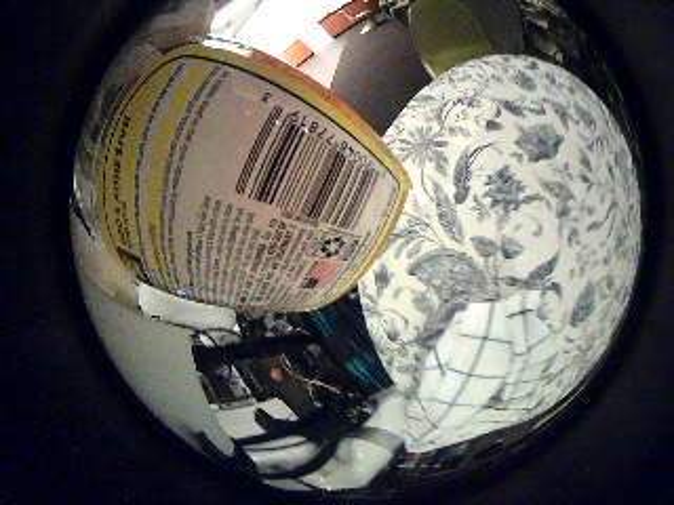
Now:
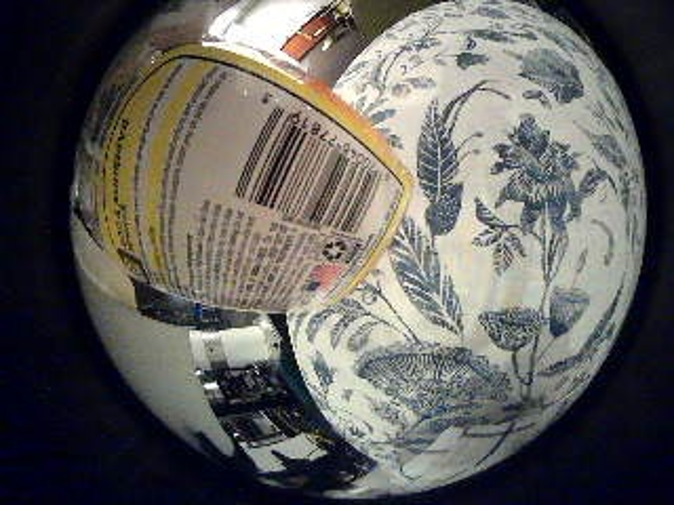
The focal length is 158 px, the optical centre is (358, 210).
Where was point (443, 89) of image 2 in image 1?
[473, 140]
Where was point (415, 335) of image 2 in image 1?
[443, 245]
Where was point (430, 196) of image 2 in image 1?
[456, 189]
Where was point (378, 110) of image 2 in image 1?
[438, 140]
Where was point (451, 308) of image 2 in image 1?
[459, 234]
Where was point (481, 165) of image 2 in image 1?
[479, 182]
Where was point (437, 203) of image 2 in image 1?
[458, 192]
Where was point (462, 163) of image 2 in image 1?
[472, 179]
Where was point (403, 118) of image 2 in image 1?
[451, 150]
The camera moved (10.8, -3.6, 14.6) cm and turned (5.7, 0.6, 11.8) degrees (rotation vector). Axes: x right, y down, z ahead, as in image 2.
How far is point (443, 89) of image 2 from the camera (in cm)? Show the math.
Match in image 1: (473, 140)
Lens distortion: too large to triangulate
Depth by eye ≈ 11.3 cm
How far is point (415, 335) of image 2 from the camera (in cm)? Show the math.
Match in image 1: (443, 245)
Lens distortion: too large to triangulate
Depth by eye ≈ 8.9 cm
